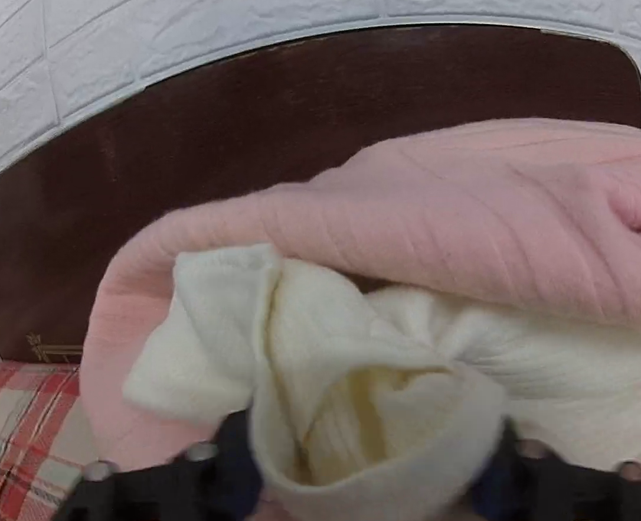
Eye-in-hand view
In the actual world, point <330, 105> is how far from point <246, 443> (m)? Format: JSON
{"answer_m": 0.211}
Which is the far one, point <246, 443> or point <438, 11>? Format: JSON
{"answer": "point <438, 11>"}
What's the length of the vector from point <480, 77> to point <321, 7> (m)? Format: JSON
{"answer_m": 0.124}
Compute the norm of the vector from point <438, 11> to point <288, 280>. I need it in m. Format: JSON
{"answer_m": 0.226}
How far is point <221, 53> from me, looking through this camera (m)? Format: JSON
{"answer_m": 0.246}
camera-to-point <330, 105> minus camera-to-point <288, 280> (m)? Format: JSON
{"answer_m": 0.098}
